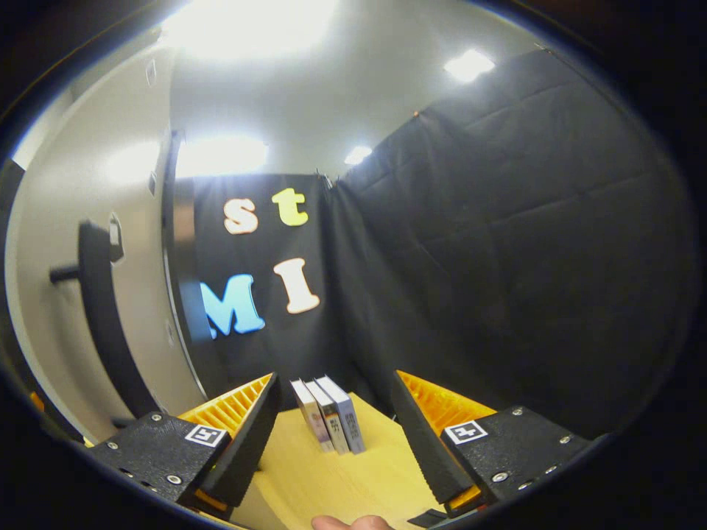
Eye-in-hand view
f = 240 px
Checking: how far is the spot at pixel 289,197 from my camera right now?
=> 155.3 centimetres
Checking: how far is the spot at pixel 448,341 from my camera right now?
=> 84.2 centimetres
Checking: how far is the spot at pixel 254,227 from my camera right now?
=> 129.5 centimetres
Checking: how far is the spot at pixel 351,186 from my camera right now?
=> 146.7 centimetres
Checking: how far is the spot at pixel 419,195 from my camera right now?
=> 94.8 centimetres
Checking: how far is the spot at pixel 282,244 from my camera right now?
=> 132.8 centimetres
